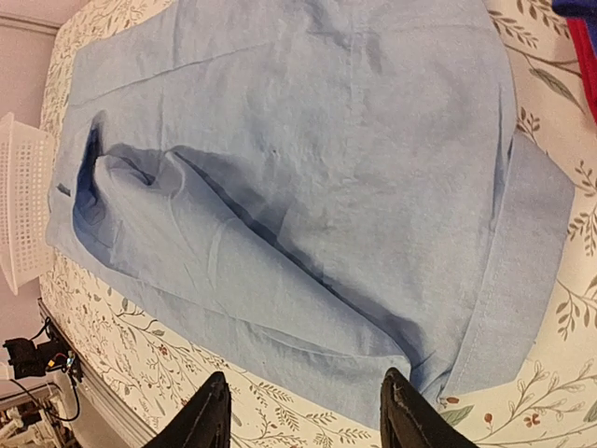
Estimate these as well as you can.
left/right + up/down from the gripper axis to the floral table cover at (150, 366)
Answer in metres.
It's 0.194 m left and 0.231 m down in the gripper's frame.
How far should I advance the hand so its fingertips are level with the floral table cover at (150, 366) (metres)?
0.179 m forward.
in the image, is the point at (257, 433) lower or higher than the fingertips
The point at (257, 433) is lower in the image.
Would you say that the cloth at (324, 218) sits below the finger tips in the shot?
No.
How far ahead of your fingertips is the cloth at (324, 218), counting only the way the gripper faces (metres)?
0.130 m more.
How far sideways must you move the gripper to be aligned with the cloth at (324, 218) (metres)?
It comes to 0.015 m right.
